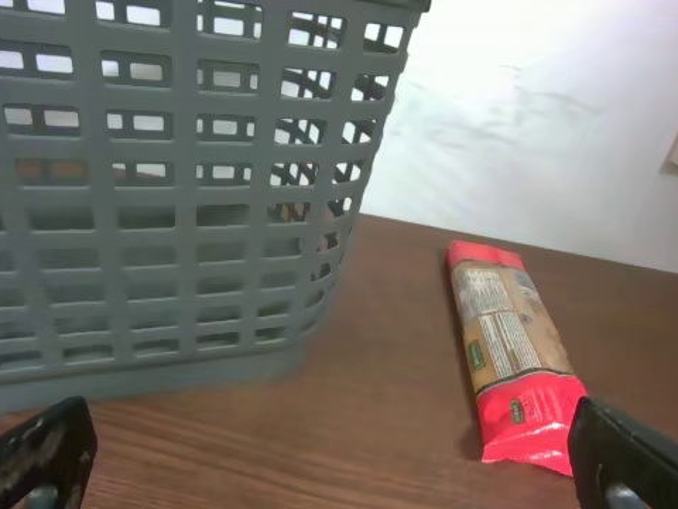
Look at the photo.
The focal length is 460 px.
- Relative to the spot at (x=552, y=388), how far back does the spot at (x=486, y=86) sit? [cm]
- Approximately 22.7 centimeters
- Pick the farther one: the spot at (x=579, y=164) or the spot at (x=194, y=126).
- The spot at (x=579, y=164)
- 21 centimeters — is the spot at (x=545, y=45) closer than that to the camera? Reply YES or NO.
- NO
